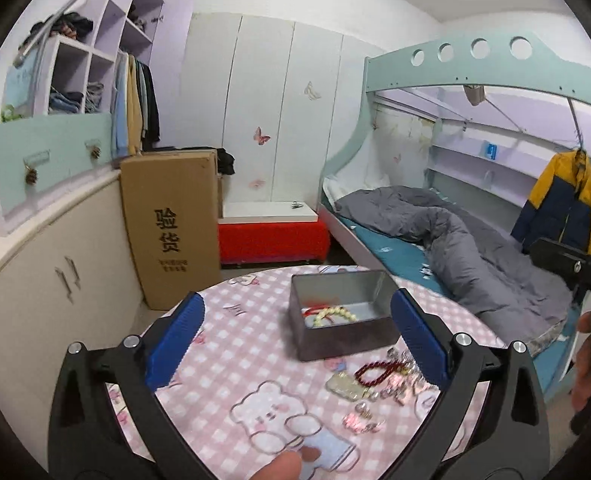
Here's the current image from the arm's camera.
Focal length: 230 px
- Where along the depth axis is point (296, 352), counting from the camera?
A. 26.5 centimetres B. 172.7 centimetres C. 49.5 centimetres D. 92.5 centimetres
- A. 26.5 centimetres
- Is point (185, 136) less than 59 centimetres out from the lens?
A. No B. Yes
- A. No
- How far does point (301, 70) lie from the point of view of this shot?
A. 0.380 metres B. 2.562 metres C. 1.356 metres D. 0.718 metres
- C. 1.356 metres
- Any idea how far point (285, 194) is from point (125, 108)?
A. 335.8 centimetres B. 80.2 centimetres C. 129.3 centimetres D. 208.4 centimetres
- C. 129.3 centimetres
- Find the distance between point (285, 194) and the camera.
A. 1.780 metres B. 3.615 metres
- A. 1.780 metres
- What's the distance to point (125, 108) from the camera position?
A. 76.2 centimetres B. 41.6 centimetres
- A. 76.2 centimetres
